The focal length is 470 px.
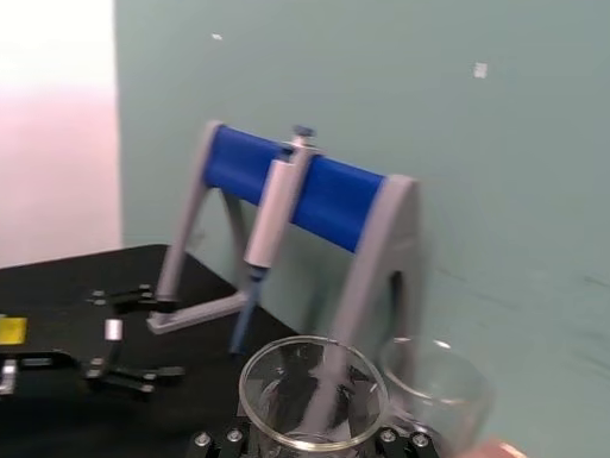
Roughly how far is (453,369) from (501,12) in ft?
1.018

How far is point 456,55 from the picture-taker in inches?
16.74

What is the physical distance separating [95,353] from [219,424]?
0.166 metres

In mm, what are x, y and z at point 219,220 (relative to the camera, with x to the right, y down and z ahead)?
(-143, -13, 776)

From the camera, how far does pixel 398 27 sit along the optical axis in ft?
1.528

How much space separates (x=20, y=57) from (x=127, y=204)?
352 millimetres

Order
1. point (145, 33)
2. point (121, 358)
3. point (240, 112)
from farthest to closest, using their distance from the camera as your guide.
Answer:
point (145, 33) > point (240, 112) > point (121, 358)

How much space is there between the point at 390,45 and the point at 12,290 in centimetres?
60.3

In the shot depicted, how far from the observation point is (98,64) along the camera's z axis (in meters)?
0.968

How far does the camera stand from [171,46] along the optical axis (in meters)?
0.806

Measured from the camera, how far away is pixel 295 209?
454mm

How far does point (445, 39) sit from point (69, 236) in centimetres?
92.6

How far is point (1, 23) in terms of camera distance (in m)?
0.842

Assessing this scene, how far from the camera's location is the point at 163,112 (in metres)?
0.866

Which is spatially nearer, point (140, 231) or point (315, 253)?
point (315, 253)

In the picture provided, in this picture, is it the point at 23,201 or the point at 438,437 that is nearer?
the point at 438,437

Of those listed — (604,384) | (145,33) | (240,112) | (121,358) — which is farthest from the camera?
(145,33)

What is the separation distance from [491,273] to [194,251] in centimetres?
56.1

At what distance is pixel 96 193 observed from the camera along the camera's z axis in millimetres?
1056

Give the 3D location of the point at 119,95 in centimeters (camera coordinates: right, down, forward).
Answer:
(-40.1, -28.7, 100.5)

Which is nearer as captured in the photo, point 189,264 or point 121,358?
point 121,358

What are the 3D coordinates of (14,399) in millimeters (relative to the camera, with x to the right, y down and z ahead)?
(-296, 173, 454)

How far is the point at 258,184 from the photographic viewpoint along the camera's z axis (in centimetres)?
49.5
